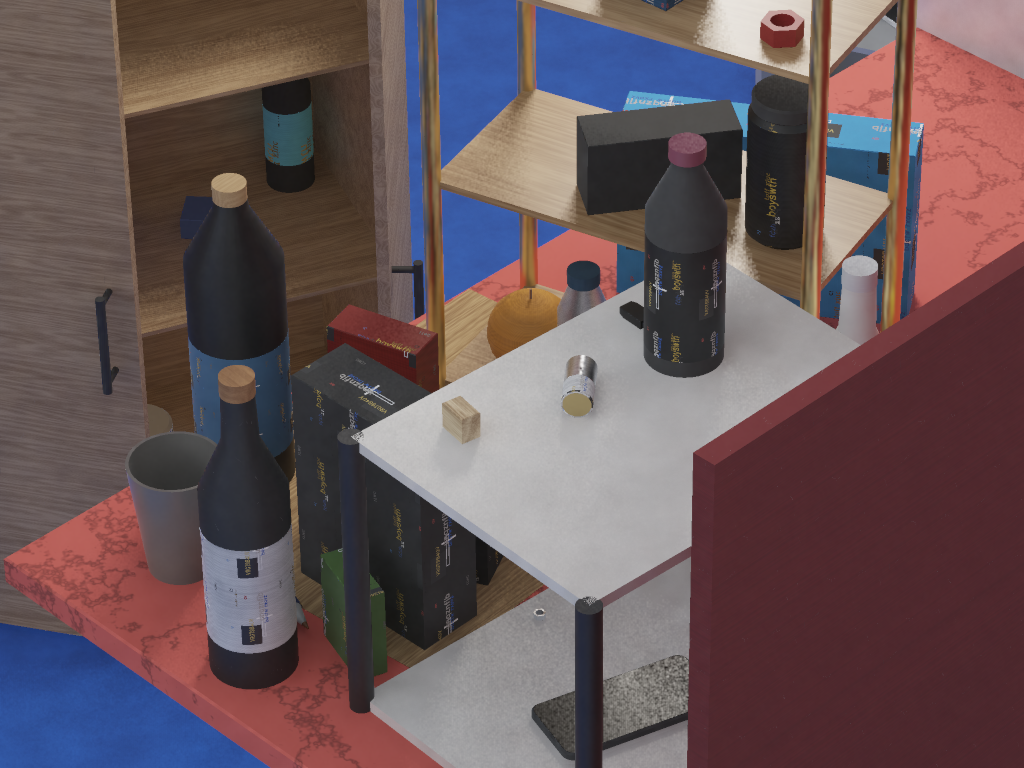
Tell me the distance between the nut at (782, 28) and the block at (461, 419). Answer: 1.5 feet.
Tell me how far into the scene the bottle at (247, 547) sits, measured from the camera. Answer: 11.2 feet.
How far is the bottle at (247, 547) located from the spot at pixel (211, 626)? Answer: 0.3 feet.
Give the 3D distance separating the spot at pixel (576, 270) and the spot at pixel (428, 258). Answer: 0.4 feet.
